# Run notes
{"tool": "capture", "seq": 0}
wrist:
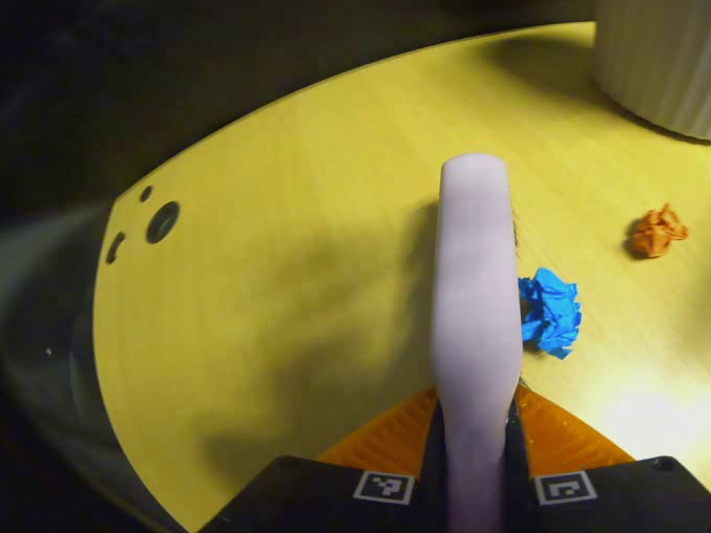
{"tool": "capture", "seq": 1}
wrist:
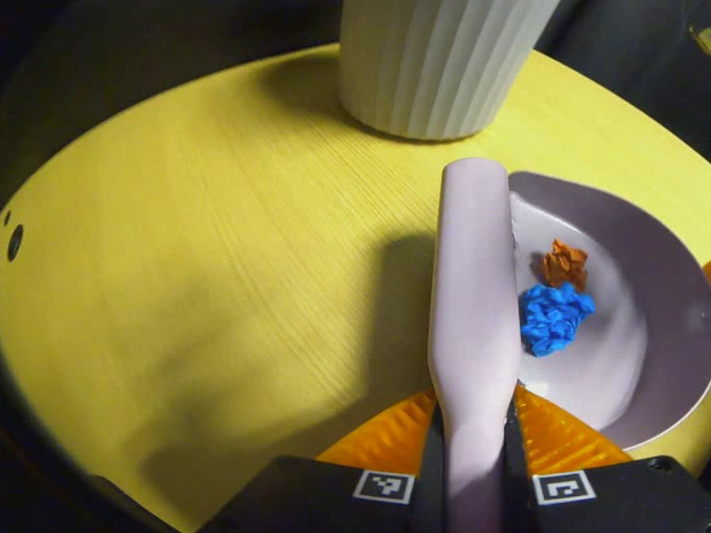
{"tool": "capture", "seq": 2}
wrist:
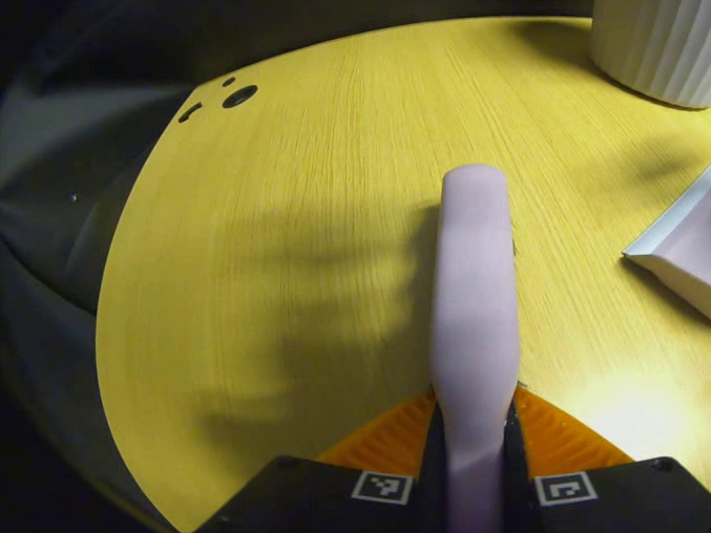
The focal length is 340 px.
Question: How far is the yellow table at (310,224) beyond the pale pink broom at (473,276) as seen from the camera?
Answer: Roughly 12.8 cm.

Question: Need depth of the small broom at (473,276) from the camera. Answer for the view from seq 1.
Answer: Roughly 12.9 cm.

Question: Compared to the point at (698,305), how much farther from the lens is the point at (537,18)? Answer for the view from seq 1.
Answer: Roughly 2.4 cm.

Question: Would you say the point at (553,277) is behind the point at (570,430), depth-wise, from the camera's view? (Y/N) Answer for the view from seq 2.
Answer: Y.

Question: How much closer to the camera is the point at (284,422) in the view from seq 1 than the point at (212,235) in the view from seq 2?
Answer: 11.6 cm.

